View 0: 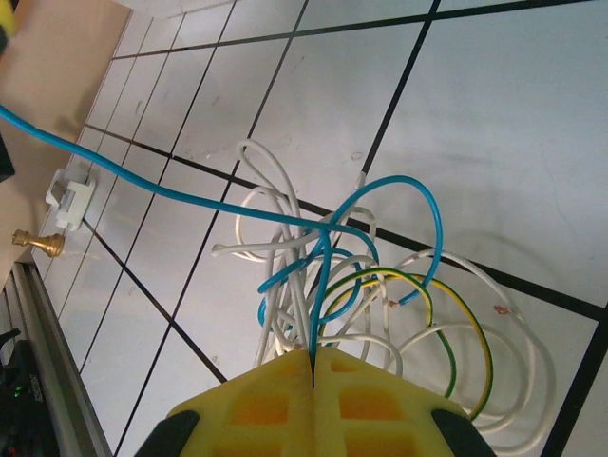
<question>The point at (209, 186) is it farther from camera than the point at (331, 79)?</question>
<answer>yes</answer>
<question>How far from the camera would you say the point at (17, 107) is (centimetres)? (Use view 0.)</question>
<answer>53.5 centimeters</answer>
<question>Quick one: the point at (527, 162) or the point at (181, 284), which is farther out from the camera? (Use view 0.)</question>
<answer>the point at (181, 284)</answer>
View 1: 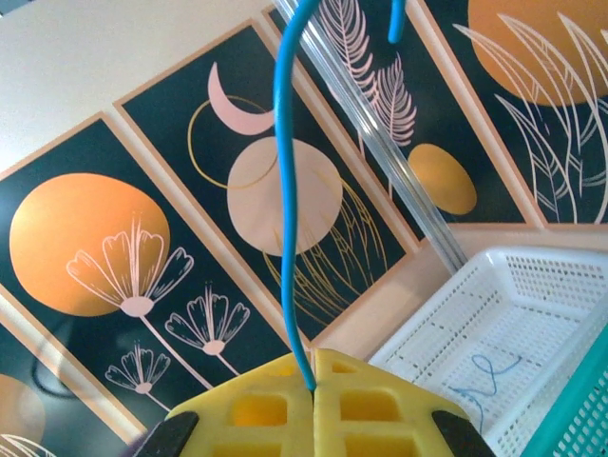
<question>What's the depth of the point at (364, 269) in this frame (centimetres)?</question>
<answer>86.4 centimeters</answer>
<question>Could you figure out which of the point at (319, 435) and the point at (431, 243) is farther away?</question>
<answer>the point at (431, 243)</answer>
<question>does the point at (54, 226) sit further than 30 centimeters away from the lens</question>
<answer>yes</answer>
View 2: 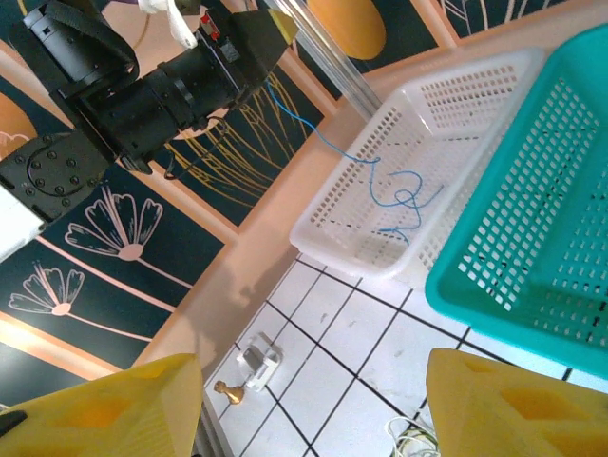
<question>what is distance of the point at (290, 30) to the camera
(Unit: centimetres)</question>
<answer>34.9 centimeters</answer>
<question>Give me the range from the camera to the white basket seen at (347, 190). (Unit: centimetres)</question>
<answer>62.7 centimeters</answer>
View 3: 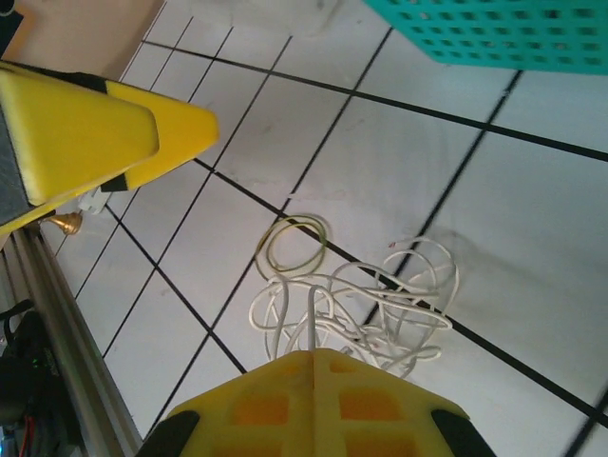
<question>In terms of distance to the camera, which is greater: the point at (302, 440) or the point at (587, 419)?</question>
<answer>the point at (587, 419)</answer>
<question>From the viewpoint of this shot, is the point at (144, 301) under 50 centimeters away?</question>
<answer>yes</answer>
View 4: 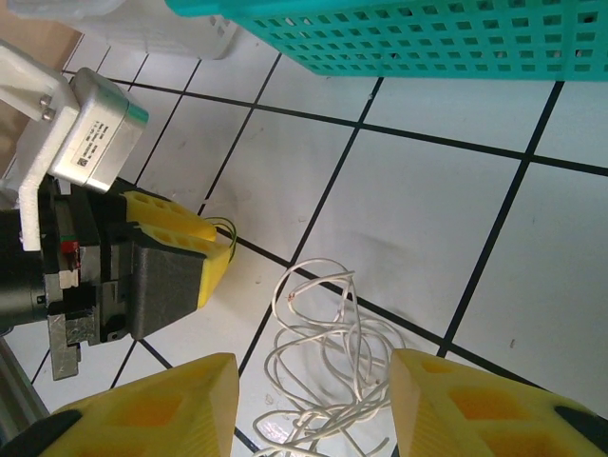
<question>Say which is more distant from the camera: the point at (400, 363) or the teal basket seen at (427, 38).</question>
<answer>the teal basket seen at (427, 38)</answer>
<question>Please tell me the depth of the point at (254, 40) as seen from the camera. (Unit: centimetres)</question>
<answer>32.4 centimeters</answer>
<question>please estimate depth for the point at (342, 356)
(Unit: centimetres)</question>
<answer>20.0 centimeters</answer>
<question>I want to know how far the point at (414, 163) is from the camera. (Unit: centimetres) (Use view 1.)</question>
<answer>82.7 centimeters</answer>
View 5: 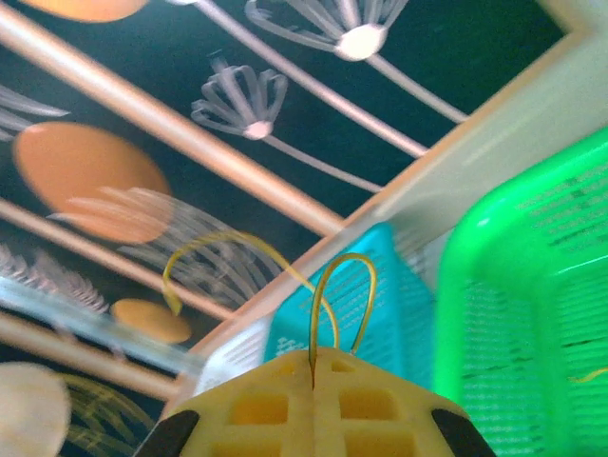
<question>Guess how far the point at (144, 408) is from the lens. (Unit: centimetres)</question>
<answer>83.9 centimeters</answer>
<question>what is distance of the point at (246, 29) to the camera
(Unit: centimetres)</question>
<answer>35.8 centimeters</answer>
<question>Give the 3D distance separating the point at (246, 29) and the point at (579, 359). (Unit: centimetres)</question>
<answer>40.0 centimeters</answer>
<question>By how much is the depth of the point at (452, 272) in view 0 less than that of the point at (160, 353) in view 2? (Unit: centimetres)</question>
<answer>61.0 centimeters</answer>
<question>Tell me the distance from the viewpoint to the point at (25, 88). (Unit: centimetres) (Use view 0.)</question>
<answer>53.4 centimeters</answer>
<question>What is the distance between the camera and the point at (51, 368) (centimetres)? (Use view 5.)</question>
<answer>78.1 centimeters</answer>
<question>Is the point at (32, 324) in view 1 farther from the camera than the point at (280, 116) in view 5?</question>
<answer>yes</answer>
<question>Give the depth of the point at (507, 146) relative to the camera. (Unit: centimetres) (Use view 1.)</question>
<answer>60.3 centimeters</answer>
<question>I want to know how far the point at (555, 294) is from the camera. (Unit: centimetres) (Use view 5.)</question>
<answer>31.8 centimeters</answer>
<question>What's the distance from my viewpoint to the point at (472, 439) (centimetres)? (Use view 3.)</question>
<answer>5.5 centimeters</answer>
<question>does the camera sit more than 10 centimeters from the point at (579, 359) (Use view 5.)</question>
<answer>yes</answer>
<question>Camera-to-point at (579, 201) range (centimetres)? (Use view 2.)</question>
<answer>38.9 centimeters</answer>
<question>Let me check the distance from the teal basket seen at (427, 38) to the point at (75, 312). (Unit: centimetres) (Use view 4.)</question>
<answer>20.2 centimeters</answer>
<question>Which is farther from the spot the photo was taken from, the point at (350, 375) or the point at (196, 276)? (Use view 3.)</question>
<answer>the point at (196, 276)</answer>
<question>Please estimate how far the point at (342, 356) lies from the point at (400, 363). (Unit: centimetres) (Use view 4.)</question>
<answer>12.3 centimeters</answer>
